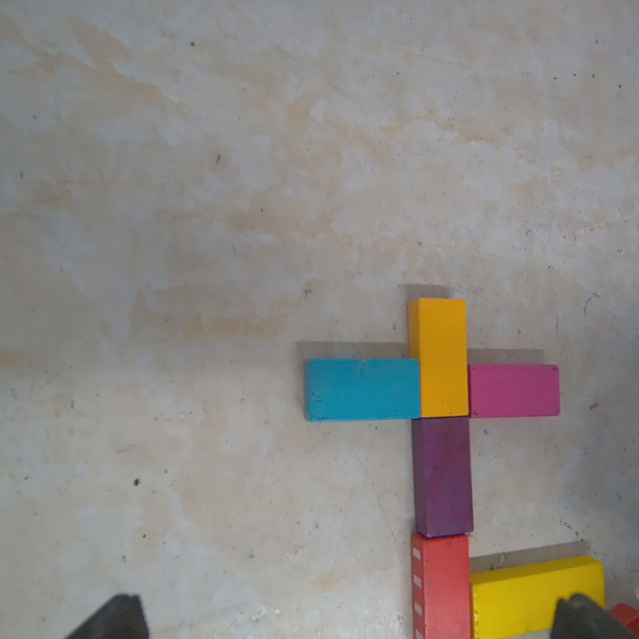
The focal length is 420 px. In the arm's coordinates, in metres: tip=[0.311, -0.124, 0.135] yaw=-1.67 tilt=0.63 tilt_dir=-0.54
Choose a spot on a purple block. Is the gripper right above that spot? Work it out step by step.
Purple block: at (438, 435)
Where the gripper would land: (260, 495)
Offset right in the picture ≈ 0.092 m
Offset up in the picture ≈ 0.027 m
Picture right, in the arm's axes = (cos(yaw), sin(yaw)) = (cos(-1.67), sin(-1.67)) = (-0.099, -0.995)
Picture up, in the arm's axes = (-sin(yaw), cos(yaw)) = (0.995, -0.099)
Move = offset right × picture right + offset up × picture up = 0.092 × (-0.099, -0.995) + 0.027 × (0.995, -0.099) = (0.018, -0.094) m
Goal = tip + move = (0.311, -0.124) + (0.018, -0.094) = (0.329, -0.218) m
Length of the move = √(0.018² + (-0.094)²) = 0.096 m
Lined up (within 0.02 m)? 0.096 ≥ 0.02, so no
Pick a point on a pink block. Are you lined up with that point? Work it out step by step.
Pink block: at (514, 390)
Where the gripper would land: (260, 495)
Offset right in the picture ≈ 0.139 m
Offset up in the picture ≈ 0.050 m
Picture right, in the arm's axes = (cos(yaw), sin(yaw)) = (cos(-1.67), sin(-1.67)) = (-0.099, -0.995)
Picture up, in the arm's axes = (-sin(yaw), cos(yaw)) = (0.995, -0.099)
Move = offset right × picture right + offset up × picture up = 0.139 × (-0.099, -0.995) + 0.050 × (0.995, -0.099) = (0.036, -0.143) m
Goal = tip + move = (0.311, -0.124) + (0.036, -0.143) = (0.347, -0.267) m
Length of the move = √(0.036² + (-0.143)²) = 0.147 m
Lined up (within 0.02 m)? 0.147 ≥ 0.02, so no
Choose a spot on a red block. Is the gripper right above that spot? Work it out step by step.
Red block: at (438, 554)
Where the gripper would land: (260, 495)
Offset right in the picture ≈ 0.090 m
Offset up in the picture ≈ -0.030 m
Picture right, in the arm's axes = (cos(yaw), sin(yaw)) = (cos(-1.67), sin(-1.67)) = (-0.099, -0.995)
Picture up, in the arm's axes = (-sin(yaw), cos(yaw)) = (0.995, -0.099)
Move = offset right × picture right + offset up × picture up = 0.090 × (-0.099, -0.995) + (-0.030) × (0.995, -0.099) = (-0.039, -0.087) m
Goal = tip + move = (0.311, -0.124) + (-0.039, -0.087) = (0.272, -0.211) m
Length of the move = √((-0.039)² + (-0.087)²) = 0.095 m
Lined up (within 0.02 m)? 0.095 ≥ 0.02, so no
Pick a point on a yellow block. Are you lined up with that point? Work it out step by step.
Yellow block: at (518, 593)
Where the gripper would land: (260, 495)
Offset right in the picture ≈ 0.139 m
Offset up in the picture ≈ -0.054 m
Picture right, in the arm's axes = (cos(yaw), sin(yaw)) = (cos(-1.67), sin(-1.67)) = (-0.099, -0.995)
Picture up, in the arm's axes = (-sin(yaw), cos(yaw)) = (0.995, -0.099)
Move = offset right × picture right + offset up × picture up = 0.139 × (-0.099, -0.995) + (-0.054) × (0.995, -0.099) = (-0.067, -0.133) m
Goal = tip + move = (0.311, -0.124) + (-0.067, -0.133) = (0.244, -0.257) m
Length of the move = √((-0.067)² + (-0.133)²) = 0.149 m
Lined up (within 0.02 m)? 0.149 ≥ 0.02, so no
